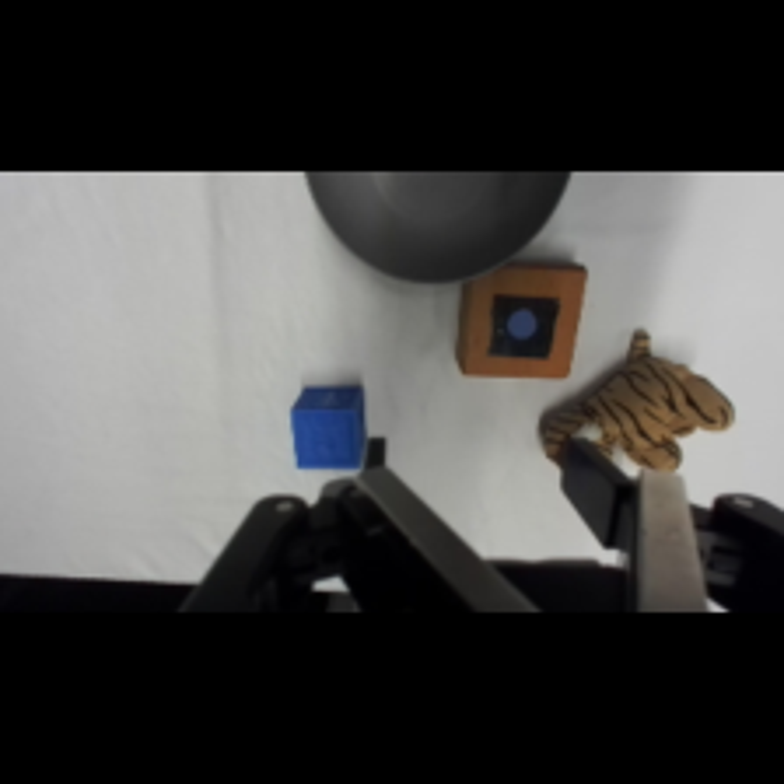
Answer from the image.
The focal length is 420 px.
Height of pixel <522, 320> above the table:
0.037 metres
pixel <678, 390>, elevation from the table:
0.053 metres
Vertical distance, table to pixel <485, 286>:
0.037 metres
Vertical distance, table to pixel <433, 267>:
0.046 metres
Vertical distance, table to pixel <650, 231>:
0.000 metres
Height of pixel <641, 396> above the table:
0.050 metres
